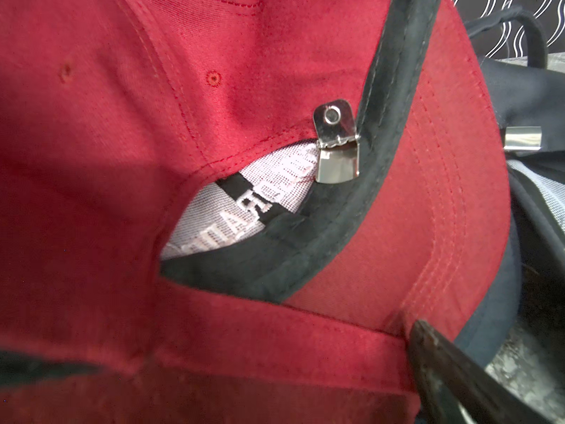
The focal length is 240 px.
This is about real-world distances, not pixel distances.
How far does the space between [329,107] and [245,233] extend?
61 millimetres

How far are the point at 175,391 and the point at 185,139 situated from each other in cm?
8.7

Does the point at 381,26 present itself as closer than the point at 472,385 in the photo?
No

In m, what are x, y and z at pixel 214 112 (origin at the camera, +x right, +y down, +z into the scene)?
(-0.031, -0.044, 0.111)

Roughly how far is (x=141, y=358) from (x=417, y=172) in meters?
0.117

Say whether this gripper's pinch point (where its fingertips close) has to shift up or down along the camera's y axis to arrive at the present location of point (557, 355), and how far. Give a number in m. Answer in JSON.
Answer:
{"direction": "down", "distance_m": 0.028}

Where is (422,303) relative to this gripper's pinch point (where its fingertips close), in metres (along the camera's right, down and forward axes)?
(0.053, -0.010, 0.001)

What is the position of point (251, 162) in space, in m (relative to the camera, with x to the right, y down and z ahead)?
(-0.014, -0.022, 0.109)

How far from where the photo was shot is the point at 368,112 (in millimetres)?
96

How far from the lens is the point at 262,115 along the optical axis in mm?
109

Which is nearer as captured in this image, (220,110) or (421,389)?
(421,389)

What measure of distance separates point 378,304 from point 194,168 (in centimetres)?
9.6

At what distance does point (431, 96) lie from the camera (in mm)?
98

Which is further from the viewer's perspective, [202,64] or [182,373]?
[202,64]

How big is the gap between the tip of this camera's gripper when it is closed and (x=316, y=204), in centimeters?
5.0

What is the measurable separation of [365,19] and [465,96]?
0.184ft

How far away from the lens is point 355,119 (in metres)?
0.099

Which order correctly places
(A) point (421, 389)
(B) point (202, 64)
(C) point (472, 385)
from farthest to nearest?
(B) point (202, 64), (A) point (421, 389), (C) point (472, 385)

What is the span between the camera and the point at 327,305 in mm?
93

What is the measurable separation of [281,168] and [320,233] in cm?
3.5

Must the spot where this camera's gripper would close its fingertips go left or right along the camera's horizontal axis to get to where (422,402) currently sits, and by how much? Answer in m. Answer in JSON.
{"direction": "right", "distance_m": 0.045}

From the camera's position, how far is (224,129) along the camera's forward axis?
0.365 feet

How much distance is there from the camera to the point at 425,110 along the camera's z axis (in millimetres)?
98

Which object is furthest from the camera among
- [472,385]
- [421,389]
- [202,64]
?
[202,64]

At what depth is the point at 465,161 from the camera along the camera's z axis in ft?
0.335

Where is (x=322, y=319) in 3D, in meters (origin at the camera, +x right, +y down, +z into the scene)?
(0.015, 0.036, 0.088)

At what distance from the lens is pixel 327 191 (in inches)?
3.85
